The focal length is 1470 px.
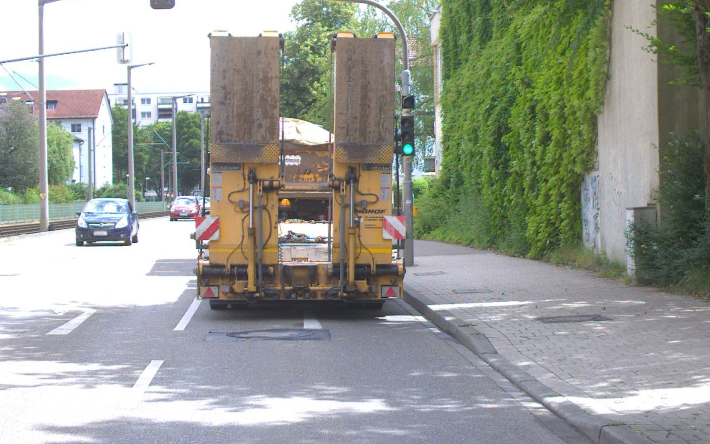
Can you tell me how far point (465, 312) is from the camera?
18.3 m

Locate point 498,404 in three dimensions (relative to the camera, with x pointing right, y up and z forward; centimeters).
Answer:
(109, -137, 1117)

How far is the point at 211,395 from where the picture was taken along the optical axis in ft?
38.3

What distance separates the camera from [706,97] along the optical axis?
20681 millimetres

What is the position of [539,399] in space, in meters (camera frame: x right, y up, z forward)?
(1.45, -1.38, 11.57)

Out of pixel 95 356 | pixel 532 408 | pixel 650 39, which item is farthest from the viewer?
pixel 650 39

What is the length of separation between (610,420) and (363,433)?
172cm

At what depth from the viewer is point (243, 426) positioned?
1002 centimetres

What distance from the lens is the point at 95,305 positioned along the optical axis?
20534mm

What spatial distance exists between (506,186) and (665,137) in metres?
12.9

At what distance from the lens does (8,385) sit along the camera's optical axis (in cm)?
1207

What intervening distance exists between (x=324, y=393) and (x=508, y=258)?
20041mm

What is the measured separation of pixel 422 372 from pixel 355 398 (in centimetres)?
173

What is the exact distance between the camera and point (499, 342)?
14.7m

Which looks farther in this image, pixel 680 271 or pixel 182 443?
pixel 680 271

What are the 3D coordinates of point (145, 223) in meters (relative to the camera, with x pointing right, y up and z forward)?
(-6.53, -0.03, 45.87)

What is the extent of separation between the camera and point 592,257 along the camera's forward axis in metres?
26.3

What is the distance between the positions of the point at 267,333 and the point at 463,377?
4406mm

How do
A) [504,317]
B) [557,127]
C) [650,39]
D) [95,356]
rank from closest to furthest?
[95,356], [504,317], [650,39], [557,127]

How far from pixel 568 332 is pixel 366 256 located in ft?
9.62

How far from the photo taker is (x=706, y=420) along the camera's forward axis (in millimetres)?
9662

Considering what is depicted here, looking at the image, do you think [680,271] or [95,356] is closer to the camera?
[95,356]

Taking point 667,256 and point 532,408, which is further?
point 667,256
